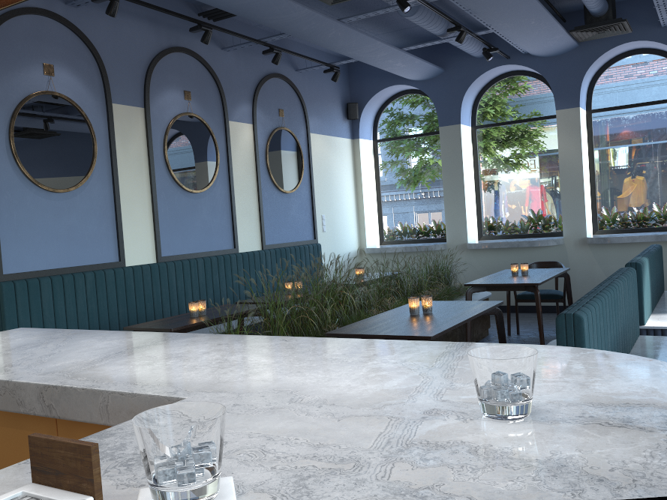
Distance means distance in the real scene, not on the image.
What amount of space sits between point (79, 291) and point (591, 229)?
6625 millimetres

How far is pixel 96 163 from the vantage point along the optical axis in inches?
235

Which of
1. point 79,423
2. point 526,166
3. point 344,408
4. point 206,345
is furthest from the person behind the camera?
point 526,166

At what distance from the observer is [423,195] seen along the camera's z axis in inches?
406

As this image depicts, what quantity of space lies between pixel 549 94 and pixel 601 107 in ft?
2.33

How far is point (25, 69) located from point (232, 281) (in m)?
3.11

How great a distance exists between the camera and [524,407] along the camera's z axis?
3.43 ft

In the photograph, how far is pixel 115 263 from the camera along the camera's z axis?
19.9 ft

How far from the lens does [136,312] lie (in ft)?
20.3

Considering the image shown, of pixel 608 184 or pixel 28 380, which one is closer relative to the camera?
pixel 28 380

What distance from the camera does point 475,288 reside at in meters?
6.34

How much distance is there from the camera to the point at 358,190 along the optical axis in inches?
406

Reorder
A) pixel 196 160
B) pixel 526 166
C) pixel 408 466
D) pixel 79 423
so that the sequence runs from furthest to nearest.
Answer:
pixel 526 166
pixel 196 160
pixel 79 423
pixel 408 466

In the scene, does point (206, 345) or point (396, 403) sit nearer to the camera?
point (396, 403)

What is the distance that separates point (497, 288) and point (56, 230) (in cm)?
399

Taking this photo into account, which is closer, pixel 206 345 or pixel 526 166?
pixel 206 345

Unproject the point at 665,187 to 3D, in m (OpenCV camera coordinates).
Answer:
(4.27, -0.81, 8.67)

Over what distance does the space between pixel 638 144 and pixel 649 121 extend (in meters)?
0.32

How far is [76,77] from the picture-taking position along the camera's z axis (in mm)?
5810

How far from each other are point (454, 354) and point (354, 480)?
0.77 m

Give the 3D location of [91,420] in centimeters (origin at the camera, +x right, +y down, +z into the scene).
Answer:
(-54, 38, 148)

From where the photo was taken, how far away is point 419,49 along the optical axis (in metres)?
9.65

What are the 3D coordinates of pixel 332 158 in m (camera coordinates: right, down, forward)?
(-0.01, -1.34, 9.71)
